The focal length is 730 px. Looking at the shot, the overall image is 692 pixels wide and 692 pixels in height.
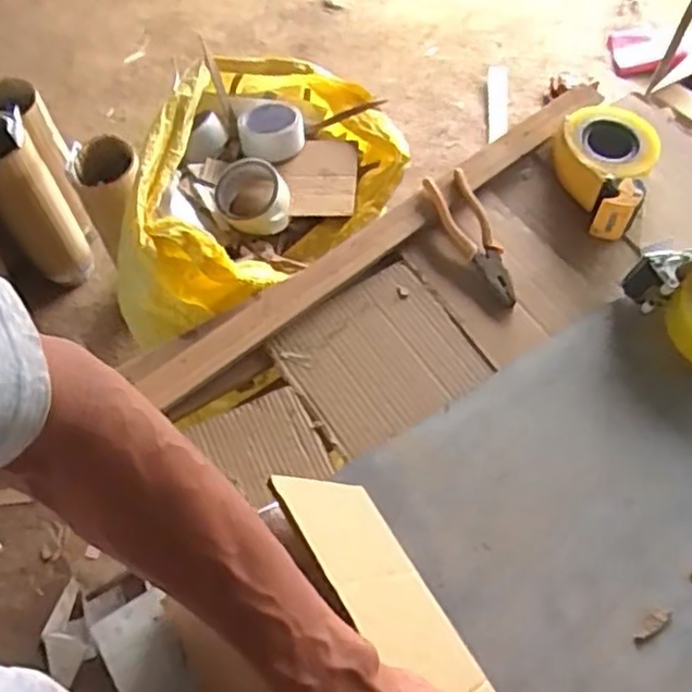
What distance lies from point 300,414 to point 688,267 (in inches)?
17.70

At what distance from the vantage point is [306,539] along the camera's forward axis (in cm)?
51.4

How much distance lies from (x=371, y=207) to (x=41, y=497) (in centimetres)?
66.5

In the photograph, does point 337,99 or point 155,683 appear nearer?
point 155,683

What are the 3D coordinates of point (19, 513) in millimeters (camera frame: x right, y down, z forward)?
(-657, 336, 1466)

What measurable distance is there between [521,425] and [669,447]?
0.503ft

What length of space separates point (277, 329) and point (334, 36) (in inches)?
65.56

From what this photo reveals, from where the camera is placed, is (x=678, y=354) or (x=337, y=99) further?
(x=337, y=99)

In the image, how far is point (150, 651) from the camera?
66.2 centimetres

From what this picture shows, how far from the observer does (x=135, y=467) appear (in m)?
0.372

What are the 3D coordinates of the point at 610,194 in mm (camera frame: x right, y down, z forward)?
(312, -179, 859)

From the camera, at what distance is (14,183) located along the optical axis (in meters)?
1.376

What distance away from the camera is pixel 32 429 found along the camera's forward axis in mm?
345

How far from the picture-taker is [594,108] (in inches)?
36.80

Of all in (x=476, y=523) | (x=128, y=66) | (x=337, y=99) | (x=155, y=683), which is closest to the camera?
(x=155, y=683)

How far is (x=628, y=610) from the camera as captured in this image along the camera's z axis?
2.235ft

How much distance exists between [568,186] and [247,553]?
2.223 ft

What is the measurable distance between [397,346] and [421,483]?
0.165m

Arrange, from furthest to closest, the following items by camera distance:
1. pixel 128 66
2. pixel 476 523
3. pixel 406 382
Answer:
1. pixel 128 66
2. pixel 406 382
3. pixel 476 523

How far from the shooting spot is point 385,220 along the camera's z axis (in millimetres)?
883

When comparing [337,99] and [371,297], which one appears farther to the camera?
[337,99]

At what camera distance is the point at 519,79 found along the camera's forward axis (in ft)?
6.628

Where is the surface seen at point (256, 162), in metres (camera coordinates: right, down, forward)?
(-0.118, -0.241, 0.958)
